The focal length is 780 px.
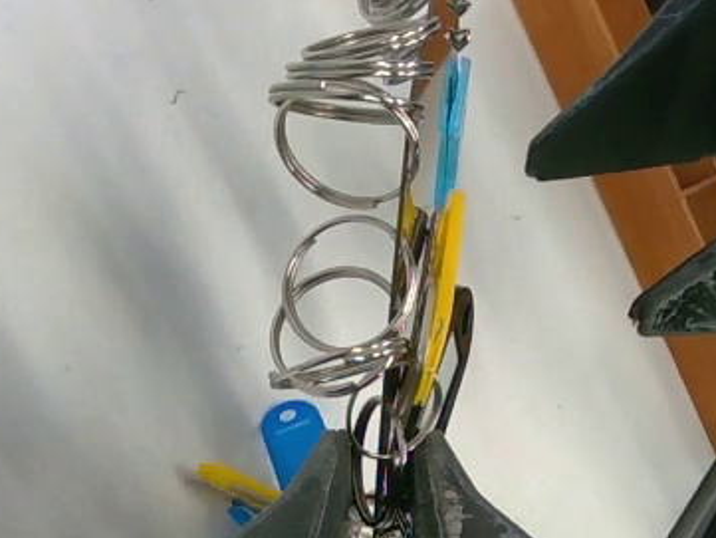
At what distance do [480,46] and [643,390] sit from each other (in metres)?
0.23

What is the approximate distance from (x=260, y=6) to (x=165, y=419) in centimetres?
19.5

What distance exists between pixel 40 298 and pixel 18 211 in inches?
1.12

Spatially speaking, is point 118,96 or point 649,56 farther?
point 118,96

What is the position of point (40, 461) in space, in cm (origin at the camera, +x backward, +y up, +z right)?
(-22.2, -5.6, -9.1)

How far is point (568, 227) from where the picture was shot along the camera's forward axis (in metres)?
0.47

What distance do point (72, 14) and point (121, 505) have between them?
0.17 meters

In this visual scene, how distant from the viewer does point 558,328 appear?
0.42m

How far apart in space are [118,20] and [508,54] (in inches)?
10.59

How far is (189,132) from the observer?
303mm

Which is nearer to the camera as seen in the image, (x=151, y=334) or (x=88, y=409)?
(x=88, y=409)

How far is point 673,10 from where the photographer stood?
9.02 inches

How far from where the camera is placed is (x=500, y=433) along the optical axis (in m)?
0.36

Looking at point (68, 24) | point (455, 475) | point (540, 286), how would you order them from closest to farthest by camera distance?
point (455, 475), point (68, 24), point (540, 286)

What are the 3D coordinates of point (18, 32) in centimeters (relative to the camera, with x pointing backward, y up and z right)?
(-27.1, 7.8, -11.3)

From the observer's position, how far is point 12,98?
260 mm

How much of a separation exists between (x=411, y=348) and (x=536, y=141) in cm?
12.4

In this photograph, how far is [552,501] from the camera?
0.37 m

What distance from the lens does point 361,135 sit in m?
0.37

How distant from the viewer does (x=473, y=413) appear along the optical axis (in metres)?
0.35

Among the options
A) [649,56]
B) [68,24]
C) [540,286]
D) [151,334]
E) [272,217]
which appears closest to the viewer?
[649,56]

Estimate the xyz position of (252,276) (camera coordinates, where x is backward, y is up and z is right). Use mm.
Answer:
(-298, -4, -40)
